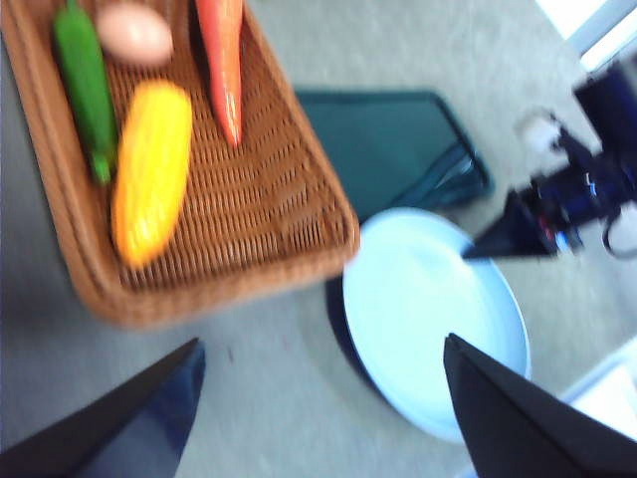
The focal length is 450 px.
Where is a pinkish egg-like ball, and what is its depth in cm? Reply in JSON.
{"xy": [134, 33], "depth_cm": 36.3}
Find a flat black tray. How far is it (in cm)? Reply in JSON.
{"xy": [388, 144], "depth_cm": 52.0}
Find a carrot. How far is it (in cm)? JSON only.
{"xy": [224, 60], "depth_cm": 38.7}
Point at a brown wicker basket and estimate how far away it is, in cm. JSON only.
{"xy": [270, 229], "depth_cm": 38.1}
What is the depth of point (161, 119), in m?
0.321
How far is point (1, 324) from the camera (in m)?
0.273
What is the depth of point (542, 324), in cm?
50.1
